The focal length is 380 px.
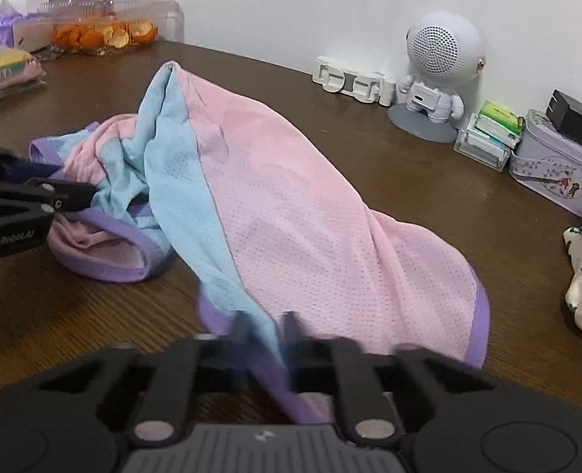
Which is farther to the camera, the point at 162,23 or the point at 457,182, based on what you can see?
the point at 162,23

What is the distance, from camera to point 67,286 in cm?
17.9

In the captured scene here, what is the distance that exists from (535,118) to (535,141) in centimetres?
3.0

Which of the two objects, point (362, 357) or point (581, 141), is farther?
point (581, 141)

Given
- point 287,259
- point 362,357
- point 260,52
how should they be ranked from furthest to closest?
point 260,52
point 287,259
point 362,357

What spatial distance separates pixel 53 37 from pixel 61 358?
0.586 meters

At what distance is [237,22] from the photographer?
48.9 cm

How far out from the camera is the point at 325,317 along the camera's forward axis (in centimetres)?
18.4

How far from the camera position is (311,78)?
0.456 metres

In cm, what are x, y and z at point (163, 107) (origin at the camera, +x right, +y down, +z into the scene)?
(-9.0, -9.3, 24.8)

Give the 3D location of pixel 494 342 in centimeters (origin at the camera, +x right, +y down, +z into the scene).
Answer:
(11.6, 6.0, 18.7)

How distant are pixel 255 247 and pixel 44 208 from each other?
0.115m

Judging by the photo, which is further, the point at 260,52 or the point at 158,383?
the point at 260,52

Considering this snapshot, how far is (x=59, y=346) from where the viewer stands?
0.153m

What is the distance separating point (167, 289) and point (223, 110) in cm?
14.1

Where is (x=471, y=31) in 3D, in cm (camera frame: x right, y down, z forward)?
(18.2, -20.0, 30.3)

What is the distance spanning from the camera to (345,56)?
0.439 meters

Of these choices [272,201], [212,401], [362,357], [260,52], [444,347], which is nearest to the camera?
[362,357]

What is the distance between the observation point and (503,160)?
1.094ft

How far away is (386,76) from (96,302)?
1.290 feet

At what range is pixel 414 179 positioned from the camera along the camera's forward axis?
0.303 m

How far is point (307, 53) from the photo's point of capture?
1.520 feet

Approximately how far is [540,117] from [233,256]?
1.104ft
